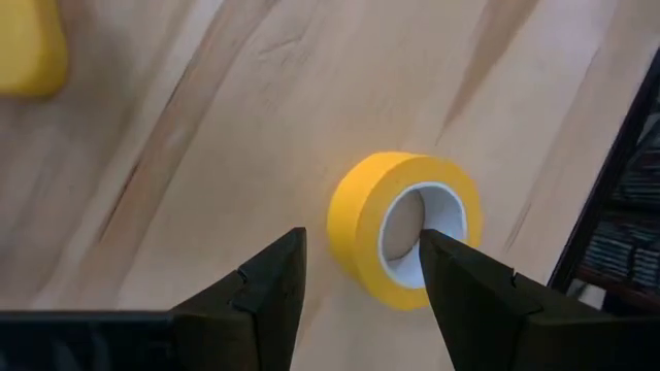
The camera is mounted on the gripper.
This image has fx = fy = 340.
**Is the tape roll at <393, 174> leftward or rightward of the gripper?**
right

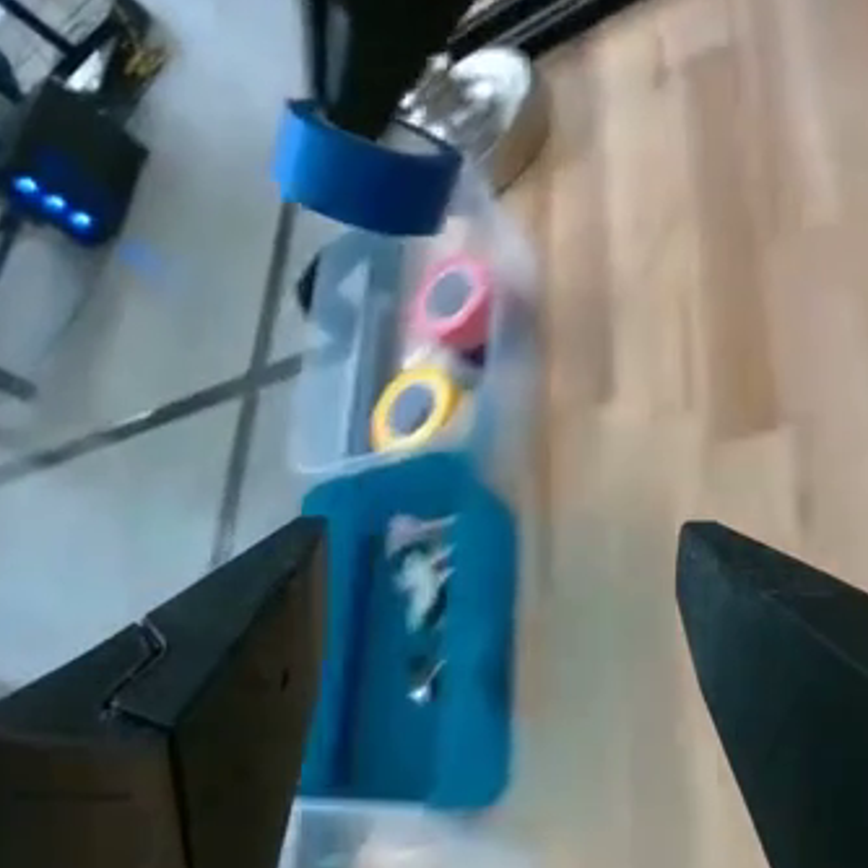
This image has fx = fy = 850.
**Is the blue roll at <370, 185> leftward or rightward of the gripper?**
left

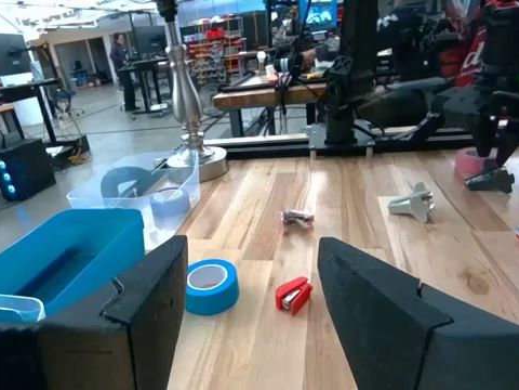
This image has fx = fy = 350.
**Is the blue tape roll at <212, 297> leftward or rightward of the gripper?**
left

